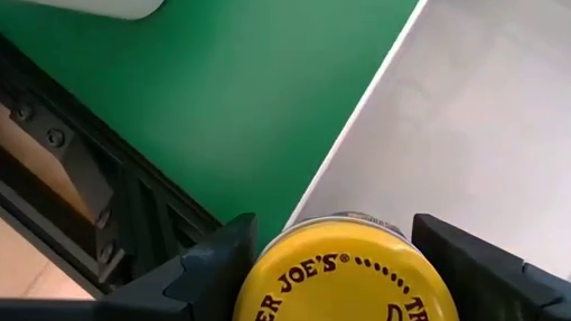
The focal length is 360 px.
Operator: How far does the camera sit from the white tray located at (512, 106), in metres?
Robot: About 0.165 metres from the camera.
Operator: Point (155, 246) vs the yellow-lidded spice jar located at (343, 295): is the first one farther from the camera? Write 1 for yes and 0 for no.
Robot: 1
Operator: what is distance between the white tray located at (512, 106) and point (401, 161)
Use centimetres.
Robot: Just about 5.5 centimetres.
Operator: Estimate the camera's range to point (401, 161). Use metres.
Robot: About 0.179 metres from the camera.
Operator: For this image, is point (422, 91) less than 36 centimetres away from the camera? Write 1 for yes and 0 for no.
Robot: 1
